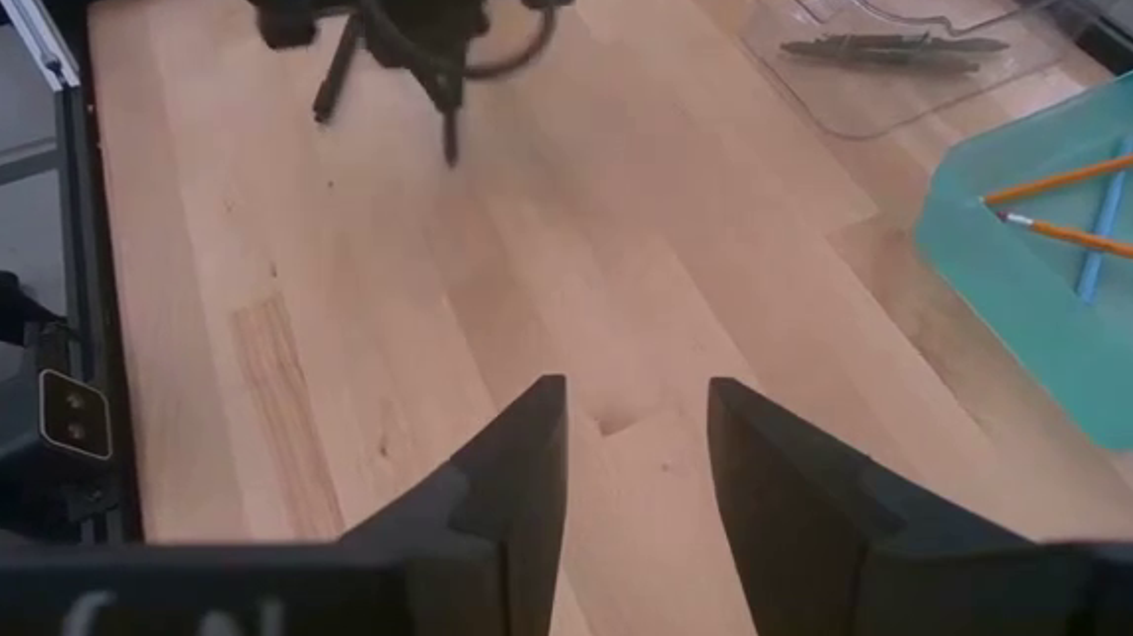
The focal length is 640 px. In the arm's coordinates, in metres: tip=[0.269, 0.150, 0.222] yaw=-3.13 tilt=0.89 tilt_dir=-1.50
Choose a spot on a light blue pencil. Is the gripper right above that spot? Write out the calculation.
Light blue pencil: pixel (1102, 228)
Where the gripper would land: (652, 580)
Gap right in the picture ≈ 0.298 m
Gap up in the picture ≈ 0.207 m
Picture right, in the arm's axes = (cos(yaw), sin(yaw)) = (cos(-3.13), sin(-3.13)) = (-1.000, -0.012)
Picture up, in the arm's axes = (-sin(yaw), cos(yaw)) = (0.012, -1.000)
Move = gap right · picture right + gap up · picture up = 0.298 · (-1.000, -0.012) + 0.207 · (0.012, -1.000) = (-0.296, -0.211) m
Target = tip + move = (0.269, 0.150) + (-0.296, -0.211) = (-0.027, -0.061) m
Length of the move = √((-0.296)² + (-0.211)²) = 0.364 m
Lined up (within 0.02 m)? 0.364 ≥ 0.02, so no
